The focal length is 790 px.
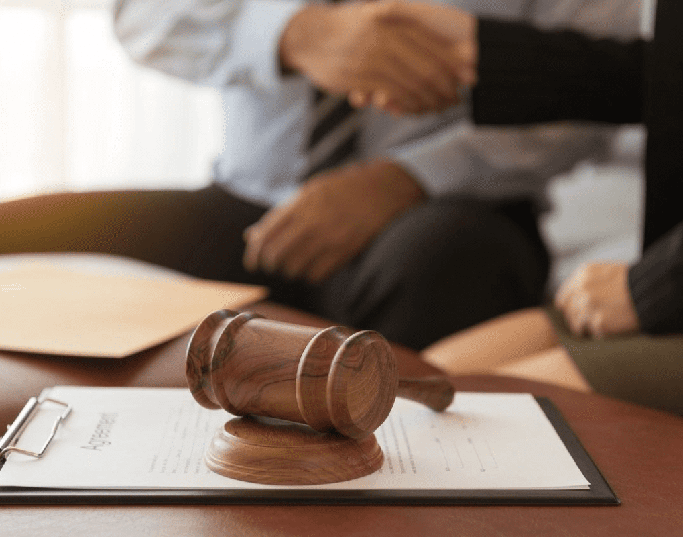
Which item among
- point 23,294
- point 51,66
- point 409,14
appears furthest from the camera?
point 51,66

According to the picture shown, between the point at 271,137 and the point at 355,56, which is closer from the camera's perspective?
the point at 355,56

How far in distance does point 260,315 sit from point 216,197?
2.76ft

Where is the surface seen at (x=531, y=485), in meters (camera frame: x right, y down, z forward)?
(0.10, 0.11, 0.42)

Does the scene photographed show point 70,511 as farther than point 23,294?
No

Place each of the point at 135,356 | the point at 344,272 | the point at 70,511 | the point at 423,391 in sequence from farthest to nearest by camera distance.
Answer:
the point at 344,272, the point at 135,356, the point at 423,391, the point at 70,511

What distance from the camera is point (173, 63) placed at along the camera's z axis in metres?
1.33

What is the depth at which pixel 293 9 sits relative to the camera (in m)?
1.17

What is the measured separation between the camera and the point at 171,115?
2510mm

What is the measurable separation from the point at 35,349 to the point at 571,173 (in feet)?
3.82

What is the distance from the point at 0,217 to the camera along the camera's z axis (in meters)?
0.97

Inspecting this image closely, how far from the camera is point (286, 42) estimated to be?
1172 millimetres

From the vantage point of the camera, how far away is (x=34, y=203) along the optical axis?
101 centimetres

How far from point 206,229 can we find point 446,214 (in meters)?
0.37

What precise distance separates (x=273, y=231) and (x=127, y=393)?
0.63 m

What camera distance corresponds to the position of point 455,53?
40.3 inches

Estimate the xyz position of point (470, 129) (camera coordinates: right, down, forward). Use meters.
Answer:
(0.22, -0.23, 1.33)

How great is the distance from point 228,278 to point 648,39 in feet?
2.27

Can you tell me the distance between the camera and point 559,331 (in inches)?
31.1

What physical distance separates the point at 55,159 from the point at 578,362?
6.81 ft

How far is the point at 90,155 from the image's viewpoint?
2.47m

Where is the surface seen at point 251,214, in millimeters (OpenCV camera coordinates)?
(-146, -87, 1272)

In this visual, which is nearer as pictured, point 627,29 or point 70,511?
point 70,511
